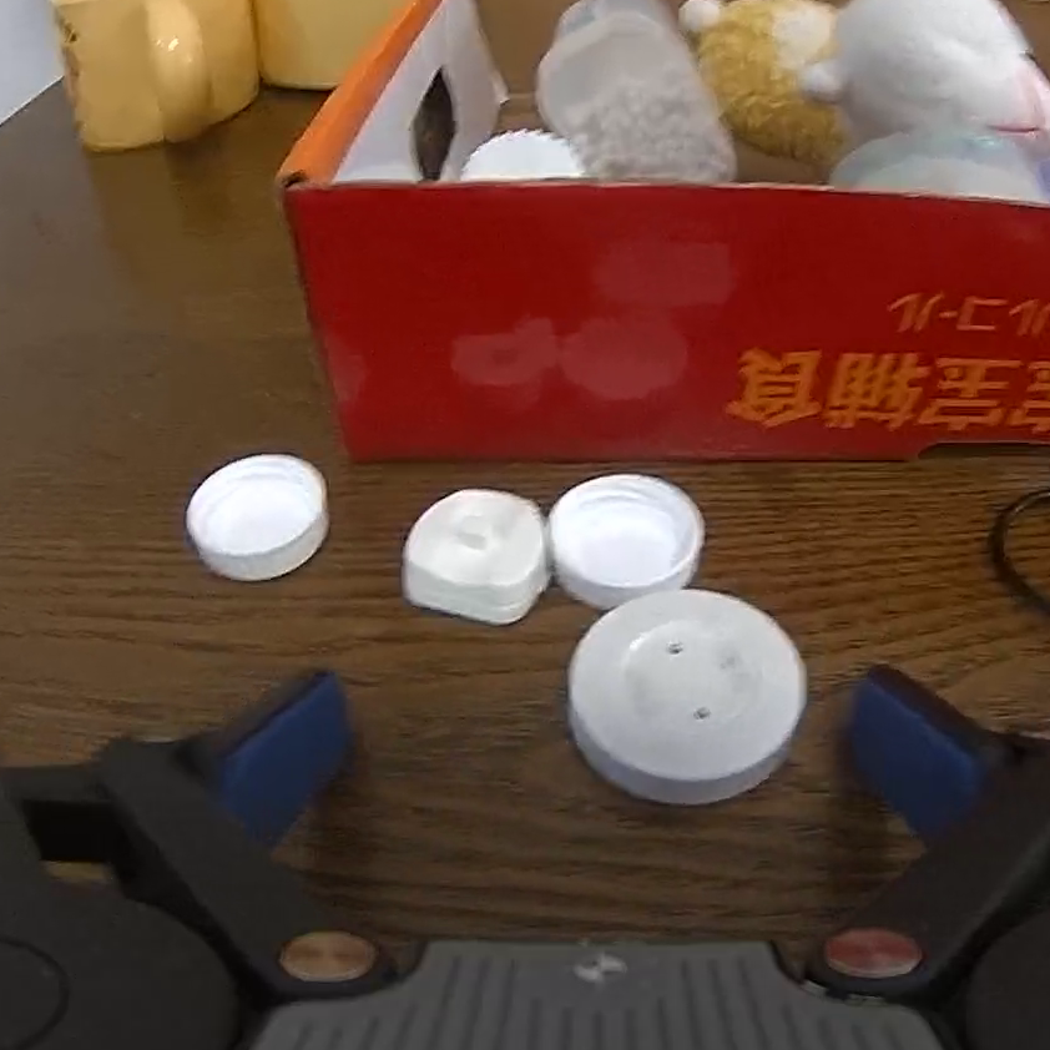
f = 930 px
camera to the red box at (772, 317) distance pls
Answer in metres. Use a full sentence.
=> The camera is separated from the red box at (772, 317) by 0.180 m.
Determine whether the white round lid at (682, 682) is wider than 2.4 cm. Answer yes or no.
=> yes
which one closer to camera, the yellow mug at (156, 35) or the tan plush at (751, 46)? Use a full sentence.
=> Of the yellow mug at (156, 35) and the tan plush at (751, 46), the lower depth value goes to the tan plush.
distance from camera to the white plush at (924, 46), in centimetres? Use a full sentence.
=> The range from the camera to the white plush at (924, 46) is 18.9 cm.
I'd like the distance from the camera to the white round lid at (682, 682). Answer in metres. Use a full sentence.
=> The white round lid at (682, 682) has a depth from the camera of 0.155 m.
